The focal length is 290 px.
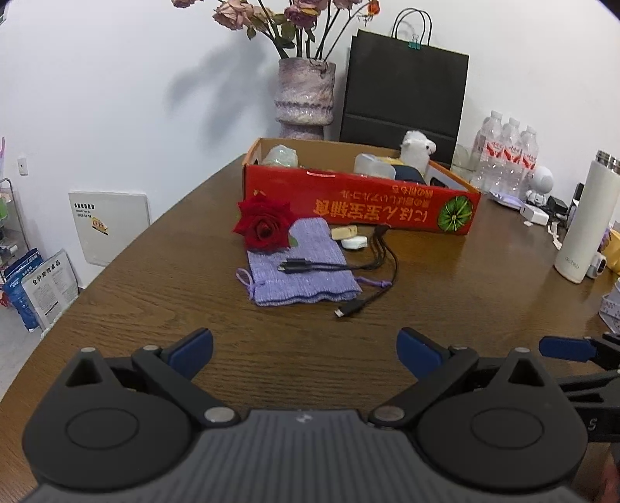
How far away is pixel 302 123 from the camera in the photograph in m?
0.539

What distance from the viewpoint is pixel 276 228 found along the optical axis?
255mm

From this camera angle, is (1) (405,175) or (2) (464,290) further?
(1) (405,175)

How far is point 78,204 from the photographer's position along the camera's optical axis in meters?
0.828

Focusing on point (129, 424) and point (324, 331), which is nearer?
point (129, 424)

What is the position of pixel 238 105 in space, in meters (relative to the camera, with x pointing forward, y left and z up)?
(0.641, 0.171, 0.387)

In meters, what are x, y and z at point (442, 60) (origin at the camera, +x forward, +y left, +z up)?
(0.441, -0.280, 0.408)

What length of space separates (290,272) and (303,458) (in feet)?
0.682

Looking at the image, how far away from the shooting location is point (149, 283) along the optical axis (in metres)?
0.232

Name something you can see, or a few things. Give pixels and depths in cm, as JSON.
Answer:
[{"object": "small beige block", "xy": [343, 231], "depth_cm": 30.4}, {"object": "red fabric rose", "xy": [266, 228], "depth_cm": 25.7}, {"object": "brown wood-grain table", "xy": [162, 293], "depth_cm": 22.3}, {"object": "long red cardboard box", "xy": [360, 201], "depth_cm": 33.8}, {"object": "white plush alpaca", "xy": [417, 149], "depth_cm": 45.6}, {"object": "flat lilac knitted drawstring pouch", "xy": [303, 288], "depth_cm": 23.6}]

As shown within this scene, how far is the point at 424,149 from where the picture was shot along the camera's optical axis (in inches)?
17.89

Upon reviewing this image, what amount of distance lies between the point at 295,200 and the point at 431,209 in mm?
176

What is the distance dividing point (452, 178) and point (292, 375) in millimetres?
398

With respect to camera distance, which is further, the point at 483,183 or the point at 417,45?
the point at 483,183

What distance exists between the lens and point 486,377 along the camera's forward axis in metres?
0.078

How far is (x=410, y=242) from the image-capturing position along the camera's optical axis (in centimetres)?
34.0

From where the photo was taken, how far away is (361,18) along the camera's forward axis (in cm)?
48.5

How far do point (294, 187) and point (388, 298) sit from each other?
16.3 cm
